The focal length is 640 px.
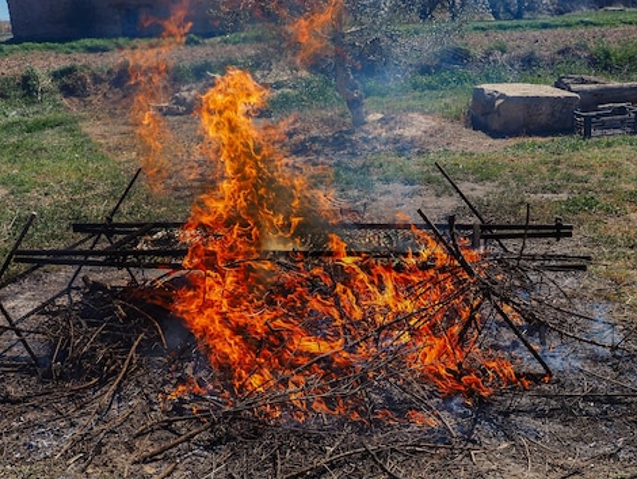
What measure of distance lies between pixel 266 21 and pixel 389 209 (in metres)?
8.55

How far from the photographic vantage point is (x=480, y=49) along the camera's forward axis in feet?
91.5

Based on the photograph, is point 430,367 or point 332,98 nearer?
point 430,367

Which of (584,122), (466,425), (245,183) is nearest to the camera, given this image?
(466,425)

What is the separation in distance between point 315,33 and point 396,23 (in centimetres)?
237

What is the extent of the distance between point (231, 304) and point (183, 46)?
30859mm

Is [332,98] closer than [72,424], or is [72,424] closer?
[72,424]

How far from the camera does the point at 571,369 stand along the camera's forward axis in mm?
6278

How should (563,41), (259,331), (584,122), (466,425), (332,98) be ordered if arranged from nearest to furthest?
1. (466,425)
2. (259,331)
3. (584,122)
4. (332,98)
5. (563,41)

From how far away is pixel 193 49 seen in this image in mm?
33843

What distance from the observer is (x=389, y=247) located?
27.5ft

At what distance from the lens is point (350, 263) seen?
693 centimetres

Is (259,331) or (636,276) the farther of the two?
(636,276)

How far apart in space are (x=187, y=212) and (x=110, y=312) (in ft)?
15.8

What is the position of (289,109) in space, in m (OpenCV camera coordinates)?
(-1.00, -4.47, 22.06)

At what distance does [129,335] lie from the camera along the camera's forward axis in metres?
6.87

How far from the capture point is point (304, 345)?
6.33 metres

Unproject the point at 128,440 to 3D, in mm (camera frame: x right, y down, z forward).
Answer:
(-1638, 1726, 5452)

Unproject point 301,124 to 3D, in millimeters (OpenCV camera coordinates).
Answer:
(-527, -3565, 19885)

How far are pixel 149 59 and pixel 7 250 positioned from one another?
958 inches

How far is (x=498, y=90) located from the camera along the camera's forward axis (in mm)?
18432

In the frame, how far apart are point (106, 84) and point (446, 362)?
2553cm

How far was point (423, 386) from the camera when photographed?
6.00 meters
